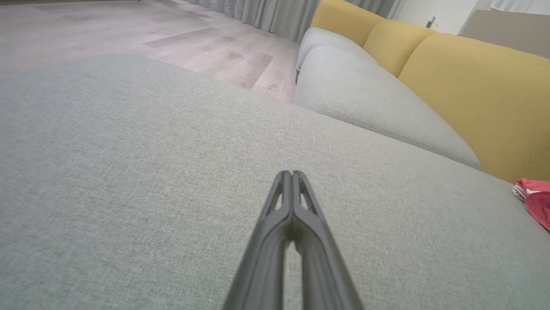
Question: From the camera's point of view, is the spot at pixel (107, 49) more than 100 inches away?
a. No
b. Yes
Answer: a. No

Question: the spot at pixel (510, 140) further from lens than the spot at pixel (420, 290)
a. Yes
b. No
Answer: a. Yes

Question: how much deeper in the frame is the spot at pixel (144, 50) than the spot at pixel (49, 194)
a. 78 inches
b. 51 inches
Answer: b. 51 inches

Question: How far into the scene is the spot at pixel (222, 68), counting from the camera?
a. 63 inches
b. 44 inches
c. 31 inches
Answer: a. 63 inches

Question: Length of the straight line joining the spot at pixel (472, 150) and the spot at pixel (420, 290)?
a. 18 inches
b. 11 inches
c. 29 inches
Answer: c. 29 inches

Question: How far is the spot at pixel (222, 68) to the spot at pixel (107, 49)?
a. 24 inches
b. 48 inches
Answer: a. 24 inches

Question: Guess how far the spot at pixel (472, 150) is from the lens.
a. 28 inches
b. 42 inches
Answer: a. 28 inches

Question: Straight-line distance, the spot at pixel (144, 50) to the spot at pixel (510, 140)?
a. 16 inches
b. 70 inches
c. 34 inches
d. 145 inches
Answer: b. 70 inches

